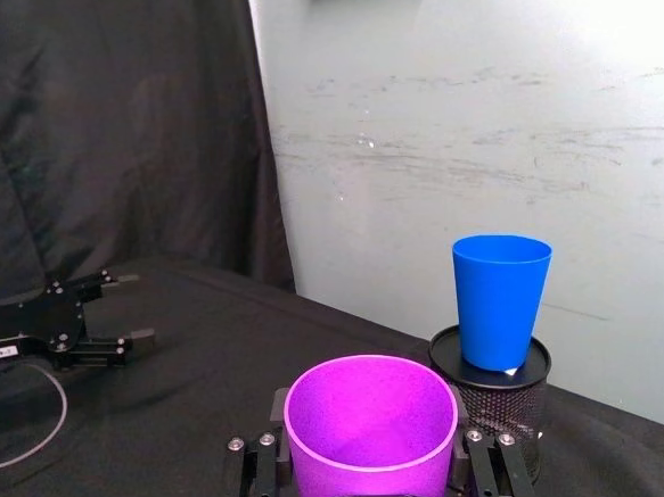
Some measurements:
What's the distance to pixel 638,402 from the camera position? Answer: Maybe 63.6 centimeters.
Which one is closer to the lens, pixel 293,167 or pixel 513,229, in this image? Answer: The nearer one is pixel 513,229.
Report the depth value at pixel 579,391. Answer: Close to 69.5 centimeters.
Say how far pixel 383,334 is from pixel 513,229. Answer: ~30.0 centimeters
